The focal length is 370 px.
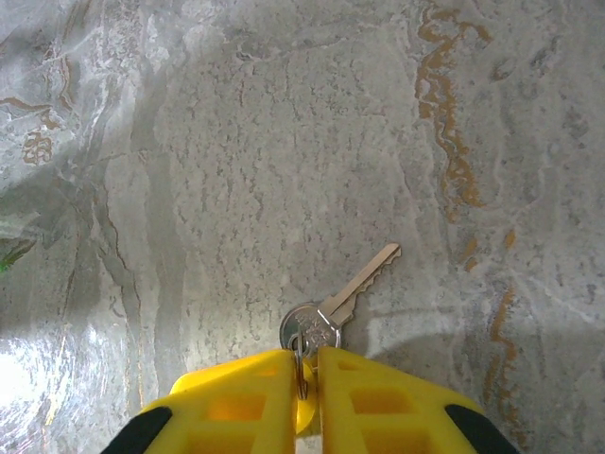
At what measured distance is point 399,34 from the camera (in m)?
0.115

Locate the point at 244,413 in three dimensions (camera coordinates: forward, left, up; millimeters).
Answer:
(73, 12, -37)

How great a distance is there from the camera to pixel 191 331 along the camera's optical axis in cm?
11.5

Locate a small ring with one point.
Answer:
[301,364]

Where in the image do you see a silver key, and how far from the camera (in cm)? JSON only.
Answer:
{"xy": [364, 276], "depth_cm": 9.9}

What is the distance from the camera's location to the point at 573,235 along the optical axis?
0.084 m

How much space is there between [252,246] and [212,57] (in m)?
0.080

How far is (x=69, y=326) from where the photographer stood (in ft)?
0.444

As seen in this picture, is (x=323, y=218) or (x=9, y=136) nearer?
(x=323, y=218)

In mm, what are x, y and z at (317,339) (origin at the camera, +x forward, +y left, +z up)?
(100, -4, -30)

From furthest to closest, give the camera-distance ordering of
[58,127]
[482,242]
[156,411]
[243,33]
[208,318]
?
1. [58,127]
2. [243,33]
3. [208,318]
4. [482,242]
5. [156,411]

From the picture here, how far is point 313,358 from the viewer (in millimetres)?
98

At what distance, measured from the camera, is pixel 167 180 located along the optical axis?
135mm

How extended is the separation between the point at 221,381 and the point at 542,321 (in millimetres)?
71

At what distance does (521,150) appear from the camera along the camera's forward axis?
0.093m

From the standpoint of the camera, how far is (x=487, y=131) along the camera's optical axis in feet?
0.319

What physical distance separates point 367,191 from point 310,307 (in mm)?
37

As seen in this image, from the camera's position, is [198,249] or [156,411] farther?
[198,249]

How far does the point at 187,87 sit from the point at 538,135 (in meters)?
0.121
